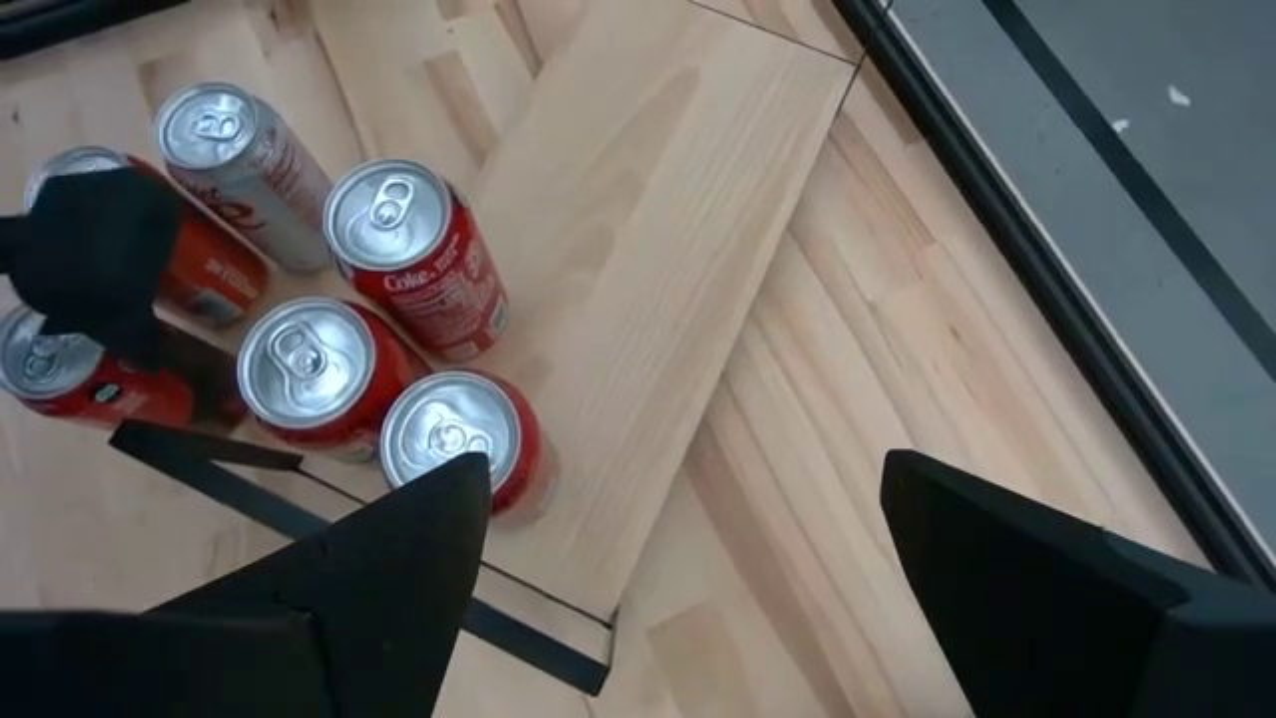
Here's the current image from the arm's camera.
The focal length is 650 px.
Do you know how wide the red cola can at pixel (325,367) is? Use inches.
2.5 in
